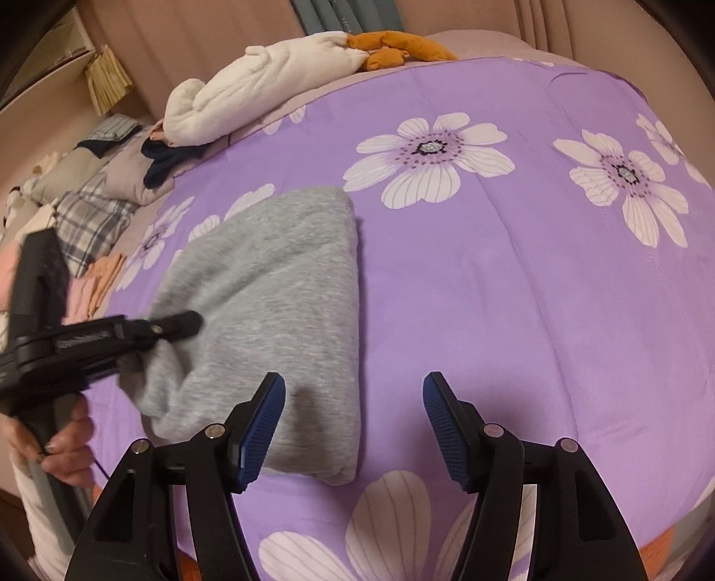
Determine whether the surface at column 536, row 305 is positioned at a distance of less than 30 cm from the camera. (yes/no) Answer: yes
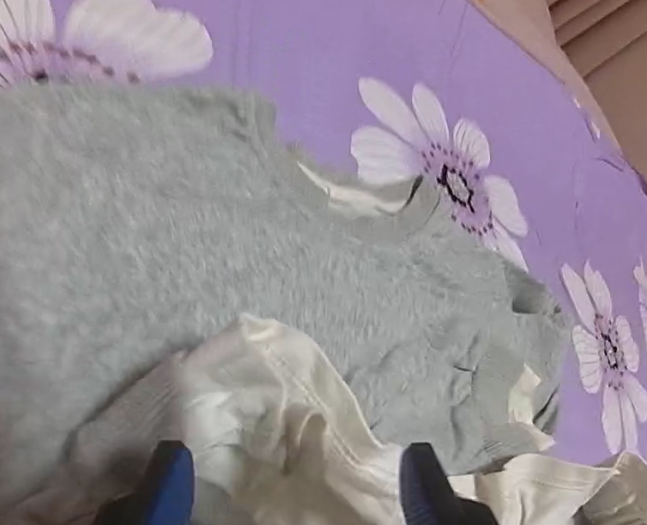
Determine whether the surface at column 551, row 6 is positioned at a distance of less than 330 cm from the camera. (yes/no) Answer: yes
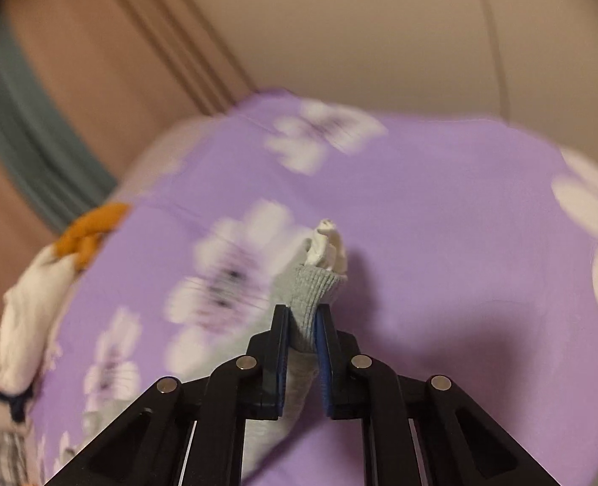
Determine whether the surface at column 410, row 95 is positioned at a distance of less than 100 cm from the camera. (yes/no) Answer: yes
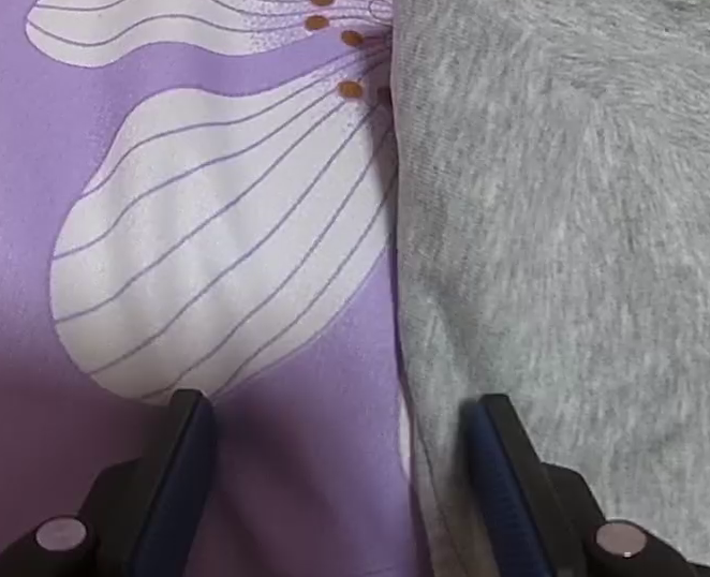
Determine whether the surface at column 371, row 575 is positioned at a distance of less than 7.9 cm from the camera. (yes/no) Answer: no
